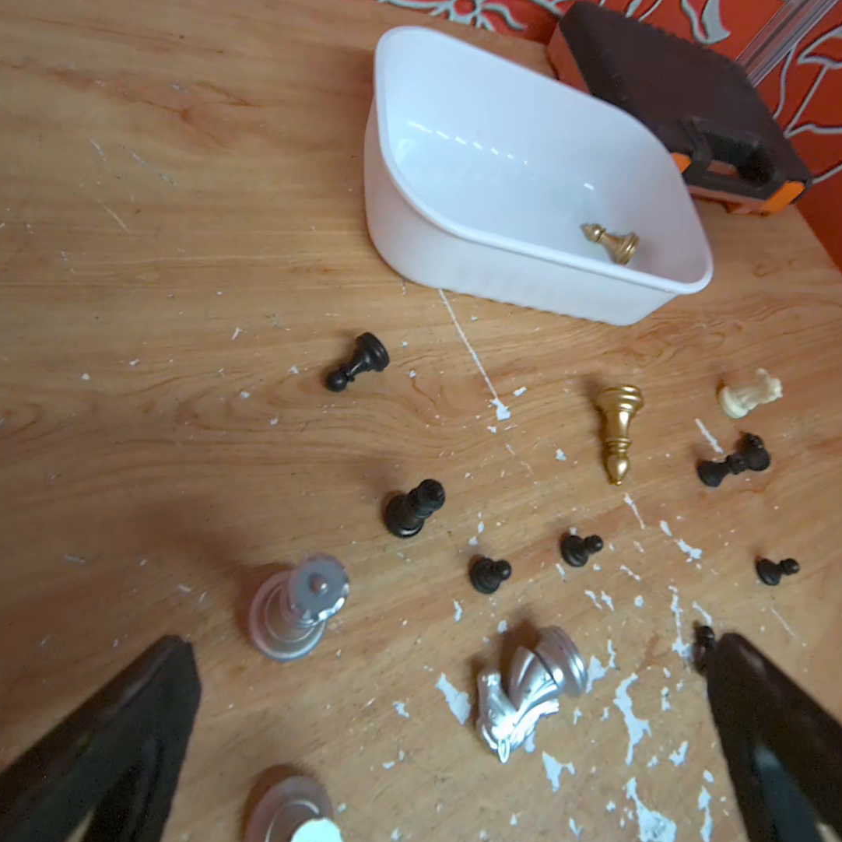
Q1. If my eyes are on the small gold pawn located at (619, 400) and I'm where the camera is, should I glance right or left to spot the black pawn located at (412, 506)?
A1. Left.

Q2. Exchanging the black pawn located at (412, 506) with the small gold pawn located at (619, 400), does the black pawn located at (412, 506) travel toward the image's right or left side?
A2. Right.

